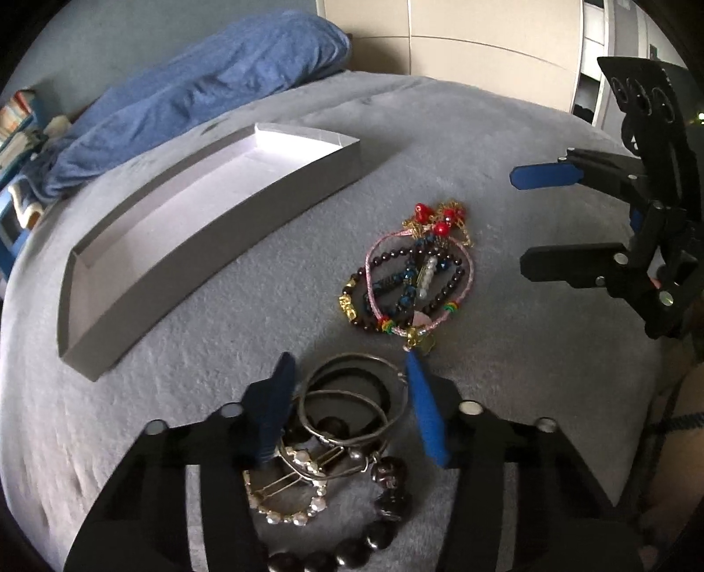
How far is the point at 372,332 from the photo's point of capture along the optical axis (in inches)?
5.38

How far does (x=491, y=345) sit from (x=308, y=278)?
11.1 cm

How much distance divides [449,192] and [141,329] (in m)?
0.261

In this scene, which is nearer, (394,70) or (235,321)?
(235,321)

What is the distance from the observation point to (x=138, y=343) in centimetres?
14.1

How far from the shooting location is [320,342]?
5.34 inches

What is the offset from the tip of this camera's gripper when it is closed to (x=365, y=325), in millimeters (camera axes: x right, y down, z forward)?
(7, -17, 5)

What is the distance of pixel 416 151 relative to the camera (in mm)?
270

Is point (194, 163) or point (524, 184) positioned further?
point (194, 163)

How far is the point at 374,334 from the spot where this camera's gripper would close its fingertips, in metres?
0.018

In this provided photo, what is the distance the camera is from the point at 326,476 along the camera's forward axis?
0.087 metres

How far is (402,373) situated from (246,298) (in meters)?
0.102

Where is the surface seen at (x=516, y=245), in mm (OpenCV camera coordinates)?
(117, -32, 165)

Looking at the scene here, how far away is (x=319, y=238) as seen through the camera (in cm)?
18.6

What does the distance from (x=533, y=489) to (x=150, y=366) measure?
194mm

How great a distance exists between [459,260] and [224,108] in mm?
922

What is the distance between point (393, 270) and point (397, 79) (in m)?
0.783

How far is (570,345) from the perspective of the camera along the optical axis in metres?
0.113

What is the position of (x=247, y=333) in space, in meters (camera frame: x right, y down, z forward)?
(-0.059, 0.024, 0.142)

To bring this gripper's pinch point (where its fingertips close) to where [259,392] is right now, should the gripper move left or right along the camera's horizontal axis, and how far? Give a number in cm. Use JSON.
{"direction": "left", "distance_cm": 3.2}

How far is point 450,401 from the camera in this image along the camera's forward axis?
80 mm

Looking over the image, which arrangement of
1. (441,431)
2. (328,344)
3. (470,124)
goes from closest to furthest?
(441,431) → (328,344) → (470,124)

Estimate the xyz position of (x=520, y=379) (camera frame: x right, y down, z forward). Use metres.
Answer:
(0.082, 0.043, 0.109)

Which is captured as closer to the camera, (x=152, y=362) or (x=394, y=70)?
(x=152, y=362)

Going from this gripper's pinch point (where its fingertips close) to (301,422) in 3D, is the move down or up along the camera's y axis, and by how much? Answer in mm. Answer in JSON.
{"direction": "down", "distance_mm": 19}

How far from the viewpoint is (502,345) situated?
0.400 feet

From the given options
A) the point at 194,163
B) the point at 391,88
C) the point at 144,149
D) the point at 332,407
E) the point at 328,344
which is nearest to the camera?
the point at 332,407
